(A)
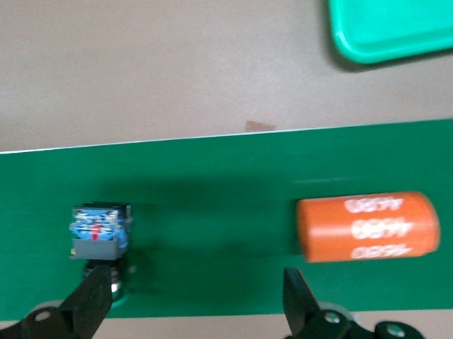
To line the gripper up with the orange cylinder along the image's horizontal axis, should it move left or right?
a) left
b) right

b)

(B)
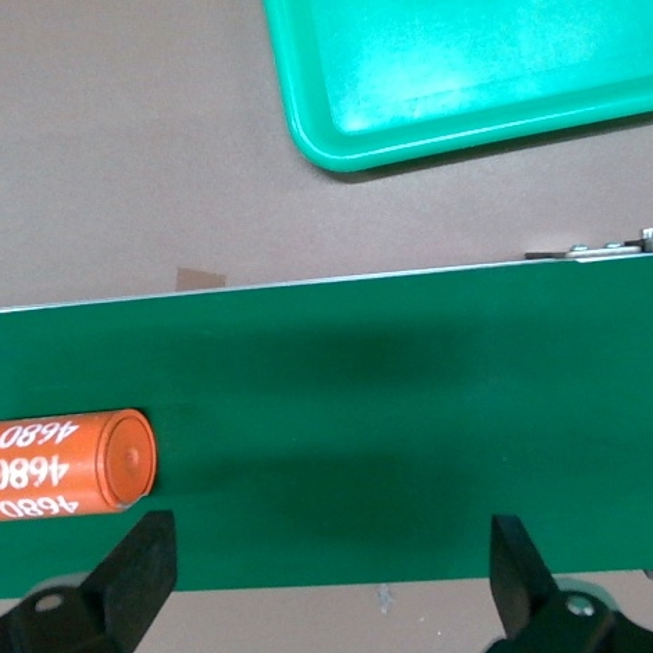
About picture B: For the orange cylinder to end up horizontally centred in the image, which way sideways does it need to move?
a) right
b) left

a)

